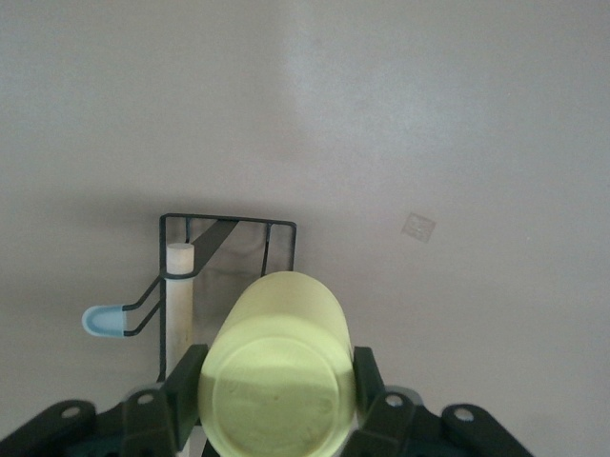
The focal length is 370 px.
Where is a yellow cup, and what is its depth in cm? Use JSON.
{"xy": [278, 390], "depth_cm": 13.0}
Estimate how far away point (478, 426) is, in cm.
10.0
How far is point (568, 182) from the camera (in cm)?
36.8
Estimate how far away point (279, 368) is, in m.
0.130
